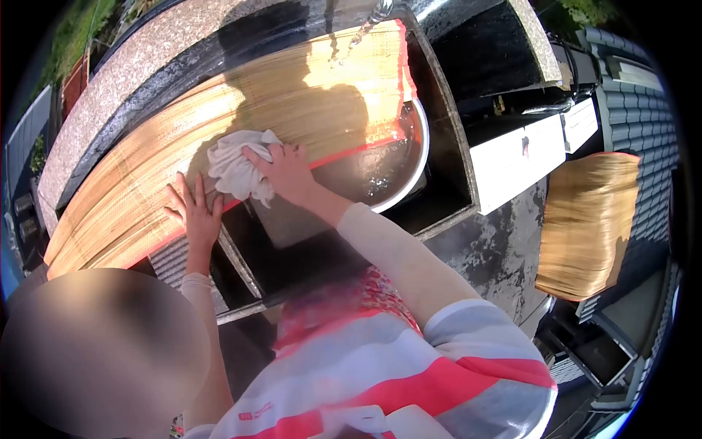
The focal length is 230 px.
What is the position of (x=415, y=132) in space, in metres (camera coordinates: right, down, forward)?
(0.189, -0.224, 0.533)

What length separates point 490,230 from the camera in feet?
4.537

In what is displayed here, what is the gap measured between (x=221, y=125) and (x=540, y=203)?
2.279 metres

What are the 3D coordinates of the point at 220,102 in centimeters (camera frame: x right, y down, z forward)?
(-22.8, -22.0, 33.8)

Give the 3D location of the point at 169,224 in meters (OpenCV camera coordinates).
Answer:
(-0.382, 0.012, 0.392)

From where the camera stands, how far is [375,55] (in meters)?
0.375

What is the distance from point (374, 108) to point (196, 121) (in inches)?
15.69

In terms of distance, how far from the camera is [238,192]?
41.4 centimetres

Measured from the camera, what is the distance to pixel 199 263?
0.371 meters

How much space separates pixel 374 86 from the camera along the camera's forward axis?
1.447 ft

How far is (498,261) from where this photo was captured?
1.506 meters

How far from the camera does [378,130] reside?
522 mm

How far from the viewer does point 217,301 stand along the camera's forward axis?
490mm

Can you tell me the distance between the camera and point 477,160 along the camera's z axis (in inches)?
24.77

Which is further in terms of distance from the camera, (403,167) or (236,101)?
(403,167)

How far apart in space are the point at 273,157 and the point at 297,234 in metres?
0.273

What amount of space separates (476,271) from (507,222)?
463 mm

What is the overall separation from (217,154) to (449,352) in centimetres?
46.0

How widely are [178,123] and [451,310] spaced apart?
1.721 feet
